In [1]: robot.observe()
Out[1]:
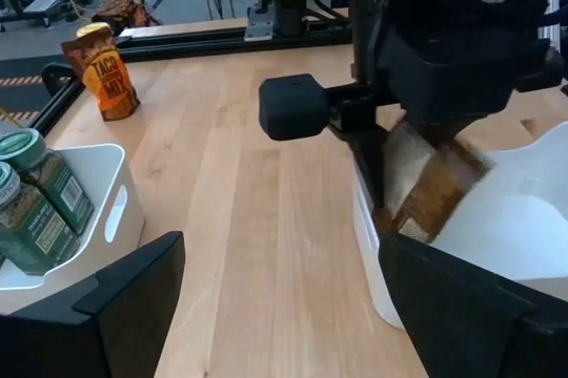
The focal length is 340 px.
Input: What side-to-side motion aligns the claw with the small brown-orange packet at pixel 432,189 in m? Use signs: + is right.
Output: 0.101
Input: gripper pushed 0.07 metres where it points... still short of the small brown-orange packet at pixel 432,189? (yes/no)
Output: yes
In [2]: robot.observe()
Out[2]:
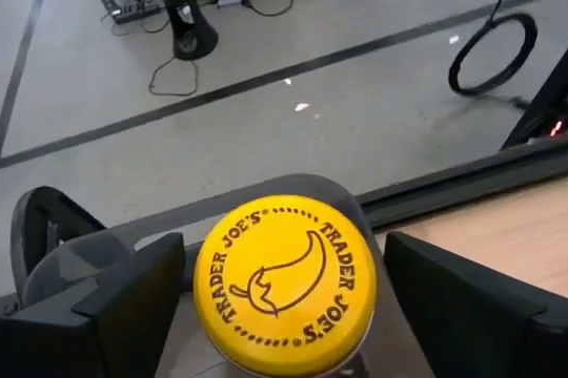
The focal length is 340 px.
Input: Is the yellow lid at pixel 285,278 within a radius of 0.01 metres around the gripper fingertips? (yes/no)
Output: no
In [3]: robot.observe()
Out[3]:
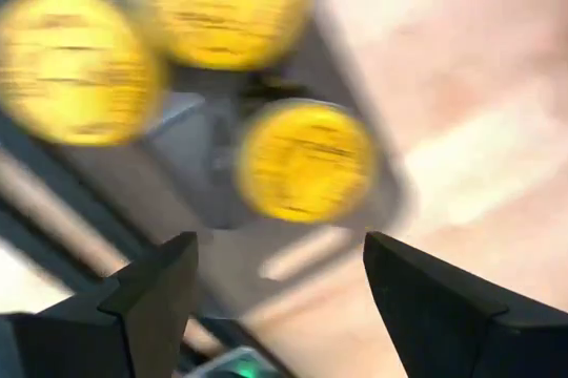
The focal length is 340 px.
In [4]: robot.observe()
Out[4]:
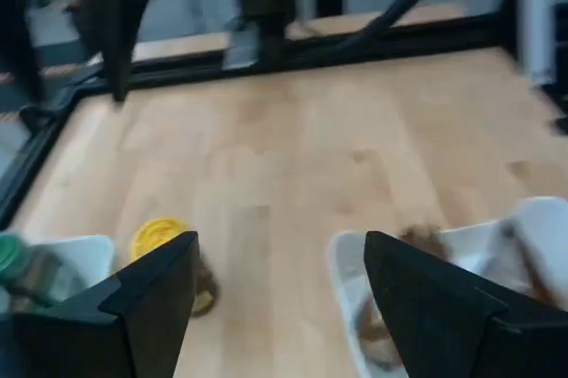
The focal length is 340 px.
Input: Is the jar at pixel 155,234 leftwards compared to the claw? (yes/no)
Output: yes
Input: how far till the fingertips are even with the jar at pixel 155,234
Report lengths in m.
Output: 0.145
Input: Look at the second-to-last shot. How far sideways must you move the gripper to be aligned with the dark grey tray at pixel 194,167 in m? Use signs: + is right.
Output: -0.051
